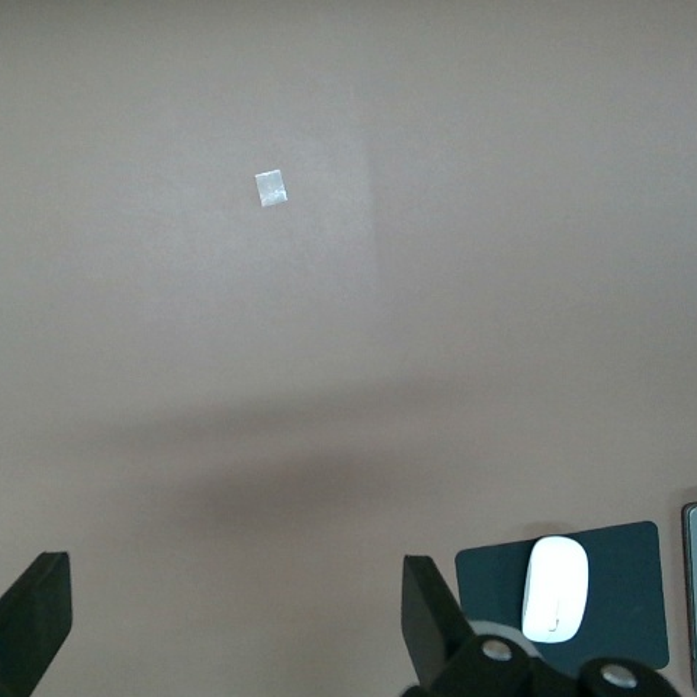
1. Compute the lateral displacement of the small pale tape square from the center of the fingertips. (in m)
right: 0.007
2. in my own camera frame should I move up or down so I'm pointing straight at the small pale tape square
up
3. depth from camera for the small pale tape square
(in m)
0.519
